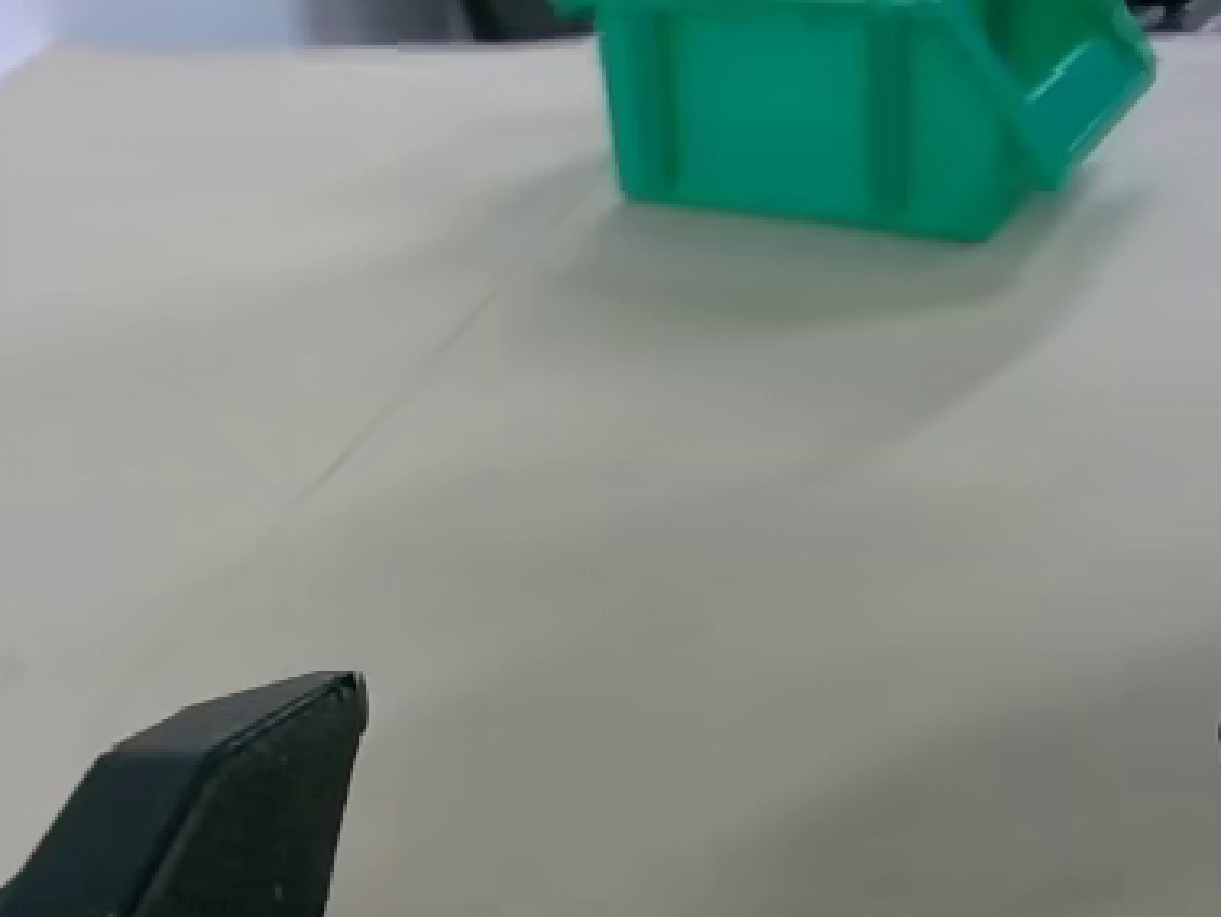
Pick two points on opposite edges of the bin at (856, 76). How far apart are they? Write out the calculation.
Physical size ~ 20.3 cm
Endpoints: (605, 80), (1155, 73)
Size in pixels = sqrt((1155 - 605)**2 + (80 - 73)**2) = 550 px
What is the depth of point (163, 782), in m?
0.072
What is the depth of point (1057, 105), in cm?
41.3
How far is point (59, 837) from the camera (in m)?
0.068
